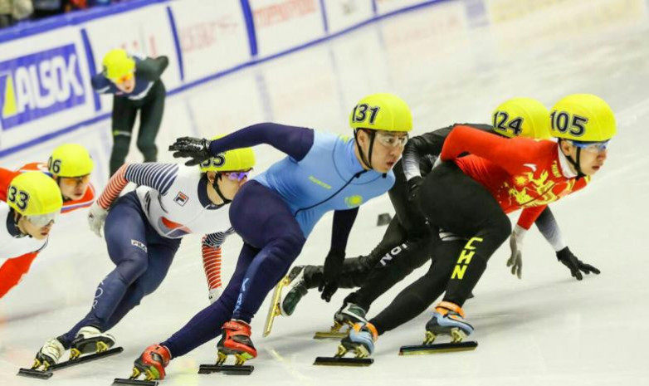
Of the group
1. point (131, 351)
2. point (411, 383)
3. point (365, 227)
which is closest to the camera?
point (411, 383)

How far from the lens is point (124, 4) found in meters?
27.4

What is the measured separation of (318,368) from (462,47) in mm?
21367

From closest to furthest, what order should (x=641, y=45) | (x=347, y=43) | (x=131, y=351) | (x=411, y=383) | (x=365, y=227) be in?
1. (x=411, y=383)
2. (x=131, y=351)
3. (x=365, y=227)
4. (x=641, y=45)
5. (x=347, y=43)

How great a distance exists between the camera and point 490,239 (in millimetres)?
8930

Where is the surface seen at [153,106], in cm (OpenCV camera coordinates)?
(-160, -81, 1942)

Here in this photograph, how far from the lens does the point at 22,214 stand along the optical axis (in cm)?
1070

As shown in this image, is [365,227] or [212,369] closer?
[212,369]

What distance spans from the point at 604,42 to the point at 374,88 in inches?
123

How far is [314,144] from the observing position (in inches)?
359

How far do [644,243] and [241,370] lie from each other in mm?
2984

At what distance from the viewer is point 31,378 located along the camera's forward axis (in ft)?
31.8

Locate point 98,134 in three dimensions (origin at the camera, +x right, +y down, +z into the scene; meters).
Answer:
(-2.68, -0.70, 24.53)

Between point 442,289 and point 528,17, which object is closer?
point 442,289

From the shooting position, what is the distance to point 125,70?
18109 millimetres

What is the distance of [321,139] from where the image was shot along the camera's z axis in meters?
9.16

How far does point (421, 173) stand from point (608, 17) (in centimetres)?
2112

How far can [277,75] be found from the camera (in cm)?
3025

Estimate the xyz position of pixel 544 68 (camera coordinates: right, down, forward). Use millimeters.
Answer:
(2568, -1451, 24109)

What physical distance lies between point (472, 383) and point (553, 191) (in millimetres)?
1617

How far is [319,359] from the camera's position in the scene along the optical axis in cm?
902

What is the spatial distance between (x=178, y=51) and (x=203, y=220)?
18370 millimetres

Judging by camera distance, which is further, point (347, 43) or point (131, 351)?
point (347, 43)
